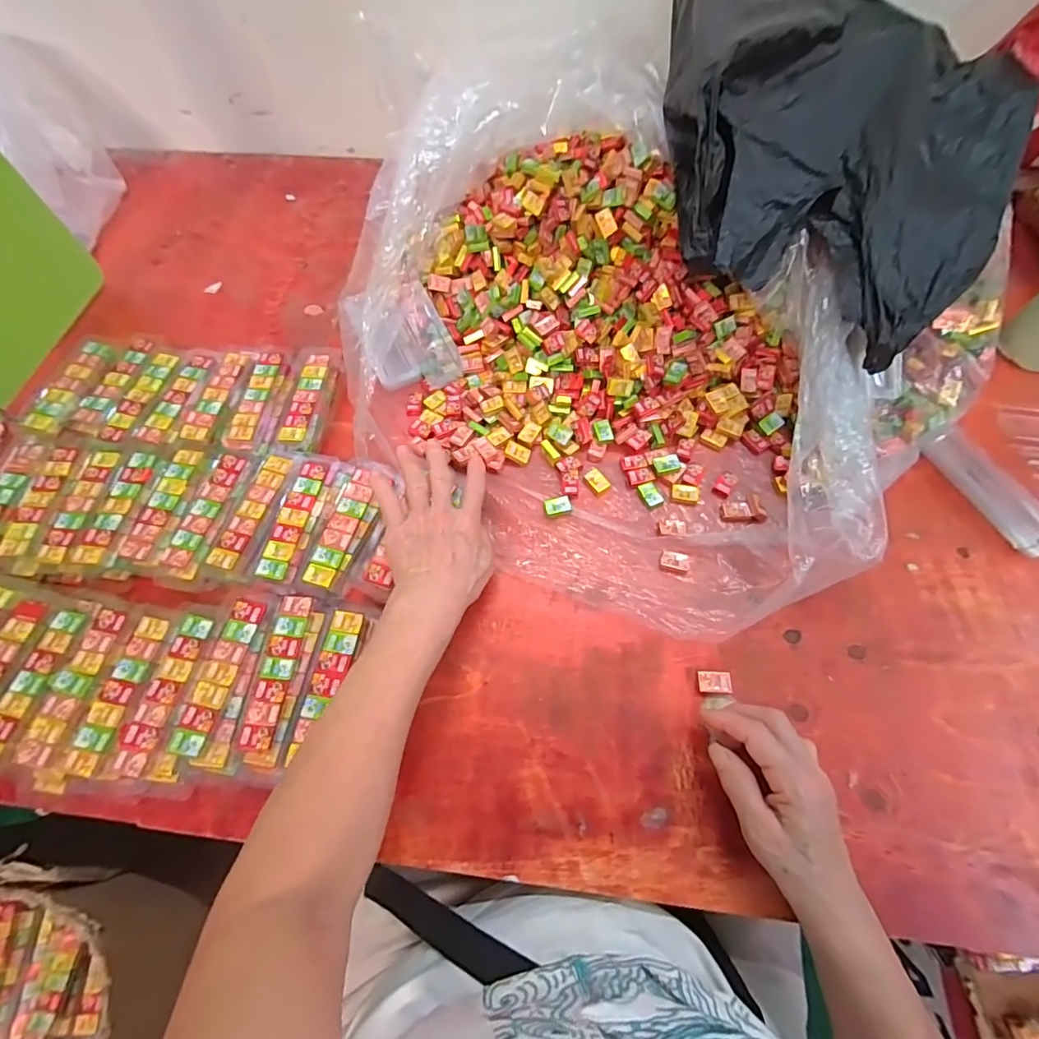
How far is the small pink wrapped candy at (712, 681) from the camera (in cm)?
40.4
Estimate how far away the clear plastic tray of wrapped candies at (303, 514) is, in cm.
46.1
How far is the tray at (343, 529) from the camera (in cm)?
45.8
